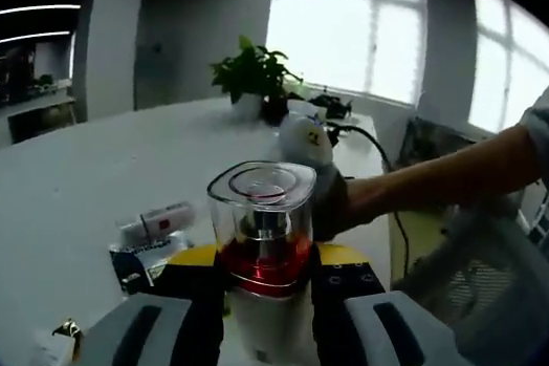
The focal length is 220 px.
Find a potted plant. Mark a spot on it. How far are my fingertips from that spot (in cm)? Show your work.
Where the fingertips would meet: at (257, 236), depth ≈ 12.4 cm
Potted plant: at (254, 74), depth ≈ 93.3 cm
Forward = object depth - fingertip depth = 93.3 - 12.4 = 80.9 cm
Right of the fingertips ≈ -2.9 cm
Down from the fingertips ≈ -38.0 cm
Straight-line distance = √(forward² + right² + down²) = √(80.9² + (-2.9)² + (-38.0)²) = 89.4 cm
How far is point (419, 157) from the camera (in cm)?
173.2
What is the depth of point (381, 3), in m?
1.69
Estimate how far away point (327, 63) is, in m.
2.12
